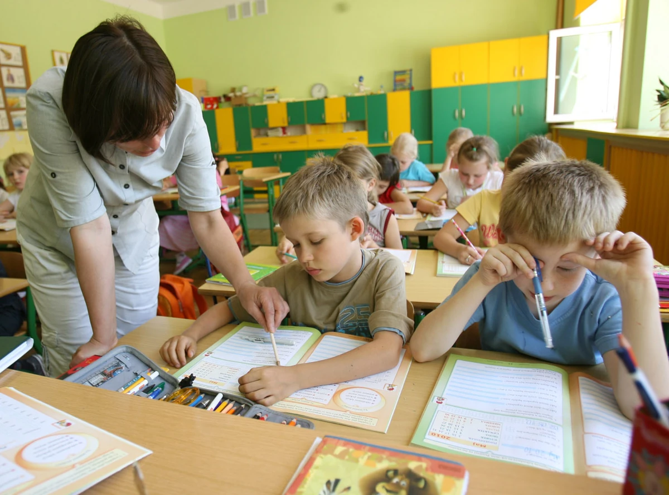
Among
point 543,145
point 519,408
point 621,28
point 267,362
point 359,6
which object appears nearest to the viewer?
point 519,408

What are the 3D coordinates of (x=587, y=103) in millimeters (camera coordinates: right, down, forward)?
(3126, -1778, 5480)

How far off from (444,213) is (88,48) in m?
2.32

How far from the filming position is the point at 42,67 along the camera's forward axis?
19.0 ft

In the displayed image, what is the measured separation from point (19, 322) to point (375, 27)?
6.53 m

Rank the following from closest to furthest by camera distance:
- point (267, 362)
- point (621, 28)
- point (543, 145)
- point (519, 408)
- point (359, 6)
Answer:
1. point (519, 408)
2. point (267, 362)
3. point (543, 145)
4. point (621, 28)
5. point (359, 6)

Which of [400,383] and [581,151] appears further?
[581,151]

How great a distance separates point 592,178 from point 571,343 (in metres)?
0.36

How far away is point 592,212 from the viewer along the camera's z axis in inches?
35.0

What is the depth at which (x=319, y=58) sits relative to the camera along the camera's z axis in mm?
7352

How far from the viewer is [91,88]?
908mm

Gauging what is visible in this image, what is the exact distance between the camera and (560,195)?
901 millimetres

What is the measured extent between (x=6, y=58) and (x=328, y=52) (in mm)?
4404

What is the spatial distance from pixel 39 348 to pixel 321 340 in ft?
5.80

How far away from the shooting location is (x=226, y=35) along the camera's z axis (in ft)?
25.5

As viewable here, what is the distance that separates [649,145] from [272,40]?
6.26m

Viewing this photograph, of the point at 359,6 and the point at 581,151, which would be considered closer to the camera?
the point at 581,151

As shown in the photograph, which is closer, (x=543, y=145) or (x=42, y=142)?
(x=42, y=142)

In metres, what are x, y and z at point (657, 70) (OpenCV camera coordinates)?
(2.53, -1.39, 3.48)

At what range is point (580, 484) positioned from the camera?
0.46m

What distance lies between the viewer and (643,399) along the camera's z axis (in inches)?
12.7

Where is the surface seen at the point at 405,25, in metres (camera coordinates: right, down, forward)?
(1.09, -3.42, 6.84)

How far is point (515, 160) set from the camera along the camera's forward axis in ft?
6.64
